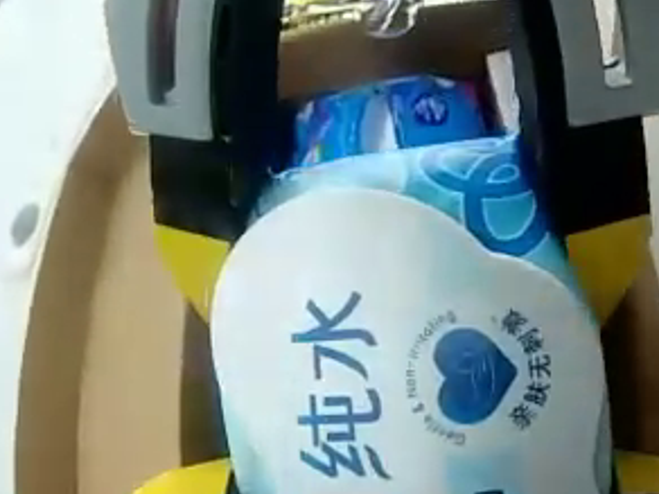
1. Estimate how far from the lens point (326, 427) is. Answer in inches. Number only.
3.2
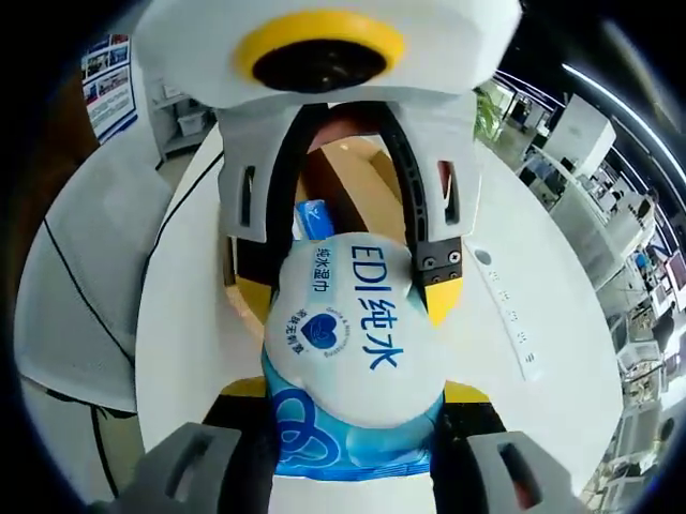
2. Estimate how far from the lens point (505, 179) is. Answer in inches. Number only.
26.5
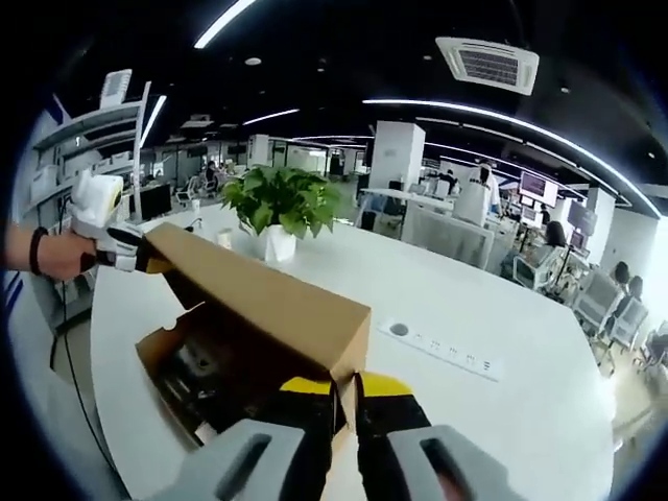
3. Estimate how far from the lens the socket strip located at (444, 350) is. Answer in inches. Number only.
15.8
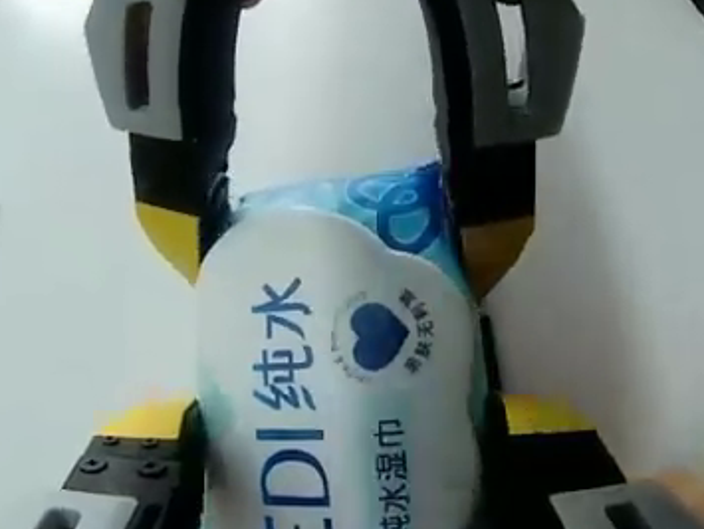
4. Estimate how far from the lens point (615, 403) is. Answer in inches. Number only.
5.7
